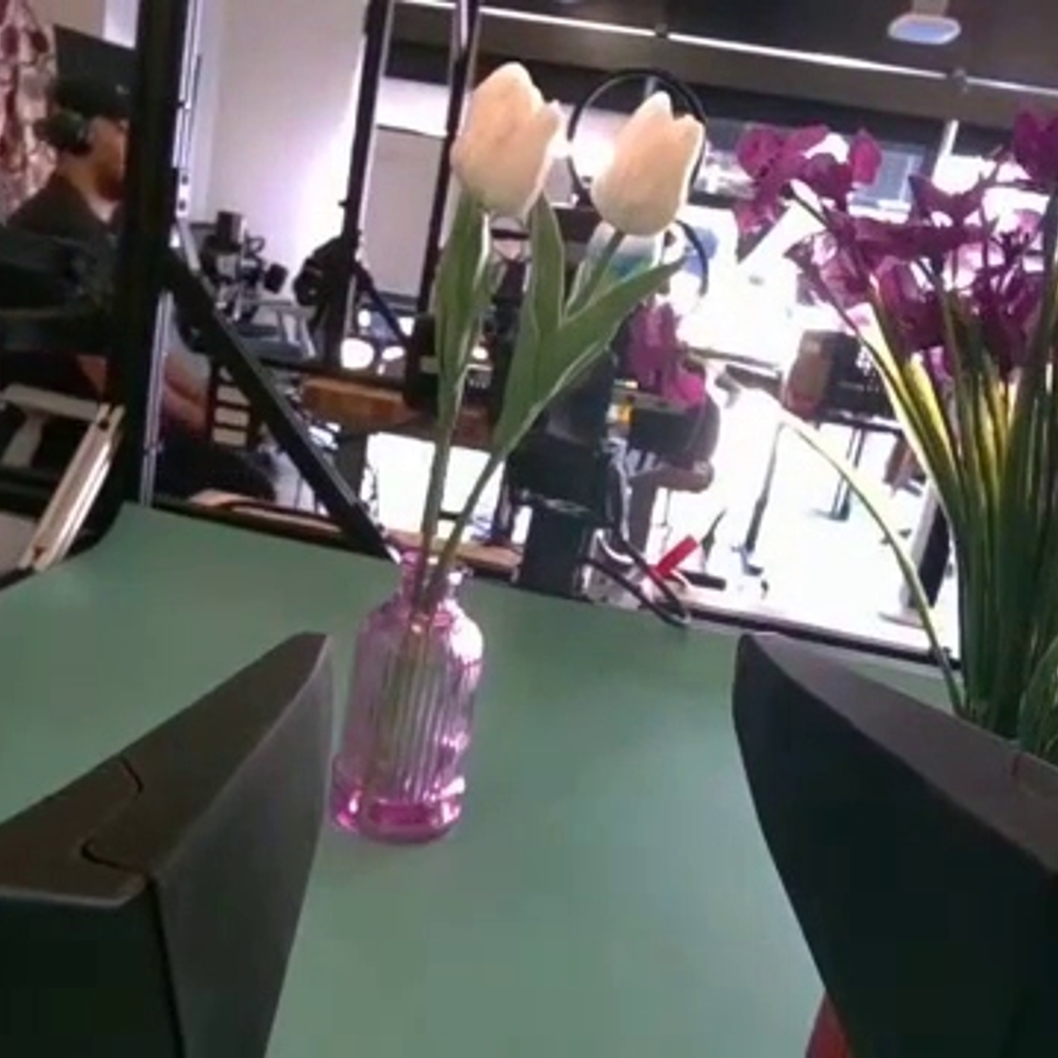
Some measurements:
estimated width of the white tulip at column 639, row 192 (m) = 0.030
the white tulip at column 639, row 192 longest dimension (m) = 0.042
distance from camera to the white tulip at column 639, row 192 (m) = 0.345
